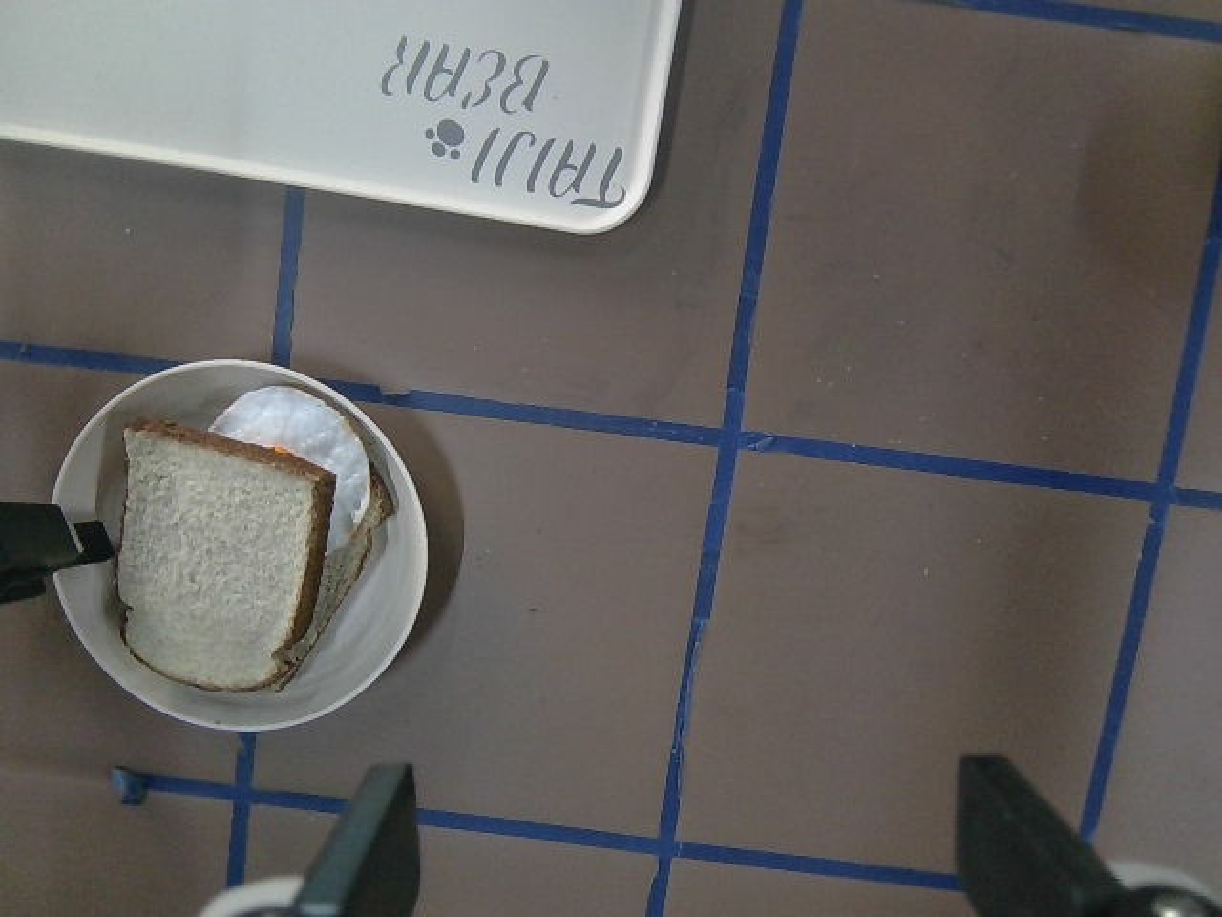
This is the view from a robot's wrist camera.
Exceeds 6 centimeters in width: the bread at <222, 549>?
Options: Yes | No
Yes
